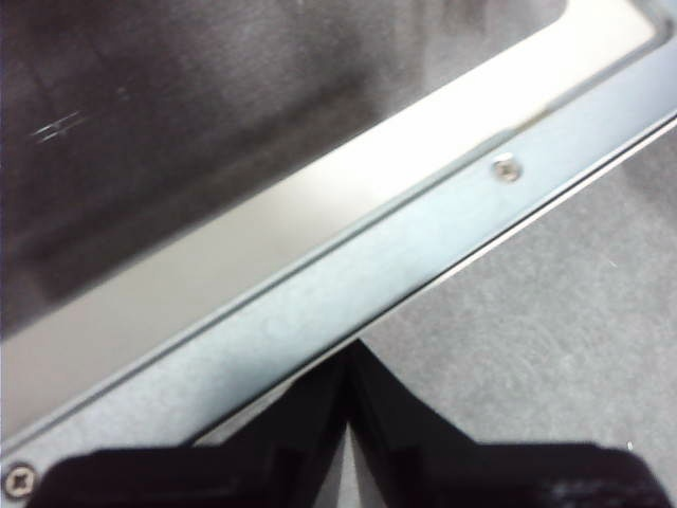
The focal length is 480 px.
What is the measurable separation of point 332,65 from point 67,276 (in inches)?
5.23

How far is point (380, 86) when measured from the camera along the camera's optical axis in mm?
204

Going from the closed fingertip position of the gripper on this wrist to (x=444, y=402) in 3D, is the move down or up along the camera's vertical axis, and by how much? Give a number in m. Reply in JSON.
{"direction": "down", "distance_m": 0.034}

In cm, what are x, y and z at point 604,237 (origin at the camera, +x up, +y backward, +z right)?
(0.8, -22.6, 12.1)

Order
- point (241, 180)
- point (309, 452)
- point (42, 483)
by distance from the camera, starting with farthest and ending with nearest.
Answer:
point (241, 180)
point (309, 452)
point (42, 483)

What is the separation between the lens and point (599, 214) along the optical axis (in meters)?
0.23

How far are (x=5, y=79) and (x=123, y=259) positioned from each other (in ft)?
0.26

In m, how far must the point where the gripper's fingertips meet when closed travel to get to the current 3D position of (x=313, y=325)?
0.02

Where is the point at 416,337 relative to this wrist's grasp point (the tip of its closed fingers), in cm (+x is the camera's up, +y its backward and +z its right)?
(-0.6, -8.3, 2.9)

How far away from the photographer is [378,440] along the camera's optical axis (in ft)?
0.27

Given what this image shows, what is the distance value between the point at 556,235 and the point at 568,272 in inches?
0.71

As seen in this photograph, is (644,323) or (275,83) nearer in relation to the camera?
(275,83)

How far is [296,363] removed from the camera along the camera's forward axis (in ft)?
0.36

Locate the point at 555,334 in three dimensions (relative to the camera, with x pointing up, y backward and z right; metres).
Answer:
(-0.037, -0.220, 0.095)

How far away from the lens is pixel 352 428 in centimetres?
11.1

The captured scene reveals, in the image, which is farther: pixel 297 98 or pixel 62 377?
pixel 297 98

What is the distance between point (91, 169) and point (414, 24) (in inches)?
5.68

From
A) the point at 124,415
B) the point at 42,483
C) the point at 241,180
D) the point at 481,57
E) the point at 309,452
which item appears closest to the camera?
the point at 42,483

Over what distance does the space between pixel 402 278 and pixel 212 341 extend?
46mm

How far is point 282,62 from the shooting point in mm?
196

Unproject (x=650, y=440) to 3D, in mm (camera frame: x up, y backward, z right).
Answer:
(-88, -228, 144)

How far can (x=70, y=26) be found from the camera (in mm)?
181

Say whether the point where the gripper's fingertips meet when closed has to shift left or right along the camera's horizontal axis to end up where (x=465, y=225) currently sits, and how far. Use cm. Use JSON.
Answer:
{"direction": "right", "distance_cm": 2.8}

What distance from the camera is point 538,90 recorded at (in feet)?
0.44

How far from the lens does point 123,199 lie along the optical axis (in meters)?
0.18

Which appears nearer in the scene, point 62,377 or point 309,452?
point 309,452

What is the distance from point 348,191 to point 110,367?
7.5 centimetres
